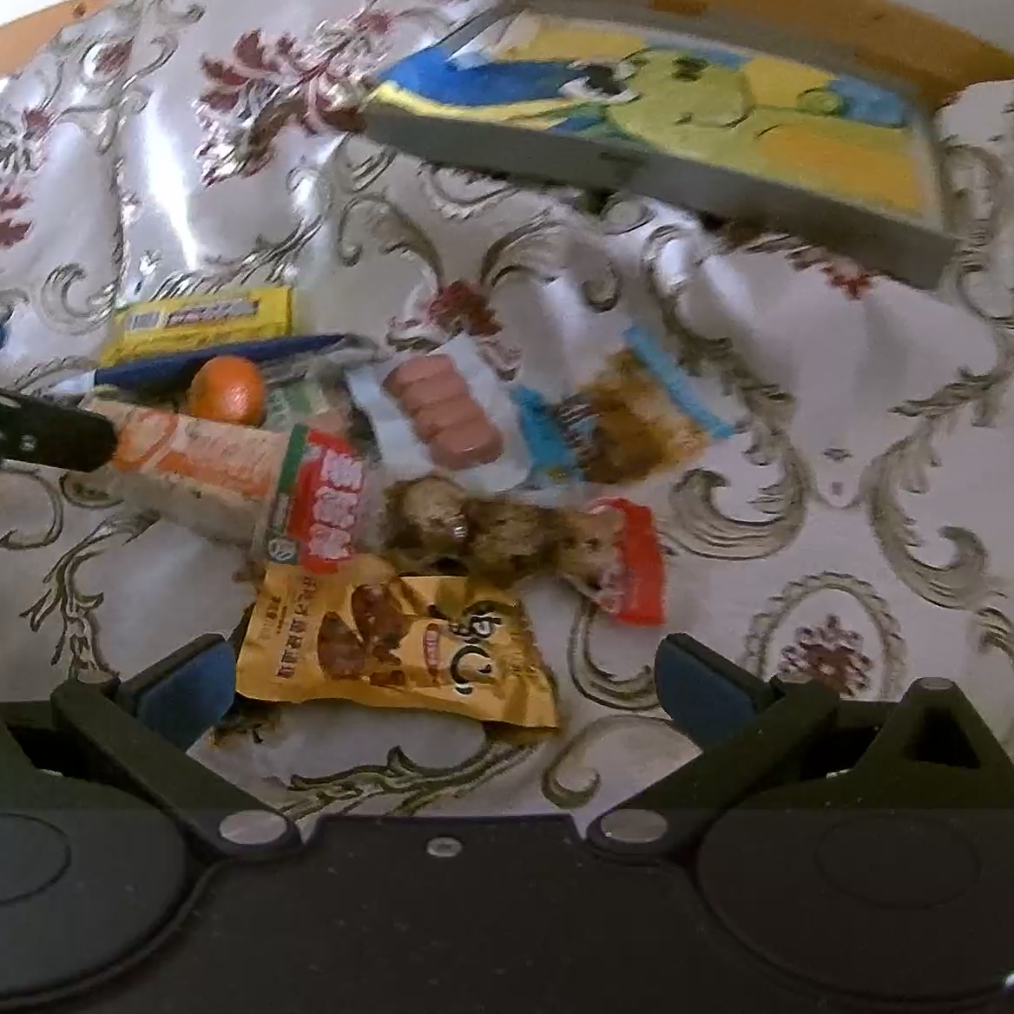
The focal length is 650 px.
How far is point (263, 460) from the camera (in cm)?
23.1
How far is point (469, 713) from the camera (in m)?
0.193
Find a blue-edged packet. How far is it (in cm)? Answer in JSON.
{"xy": [621, 416], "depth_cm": 27.6}
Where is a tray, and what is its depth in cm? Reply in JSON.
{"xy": [525, 147], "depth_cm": 31.5}
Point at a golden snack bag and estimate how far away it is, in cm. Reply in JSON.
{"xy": [395, 650], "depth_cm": 20.4}
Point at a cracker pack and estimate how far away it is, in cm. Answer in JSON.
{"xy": [195, 468], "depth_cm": 23.2}
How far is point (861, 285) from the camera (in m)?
0.240
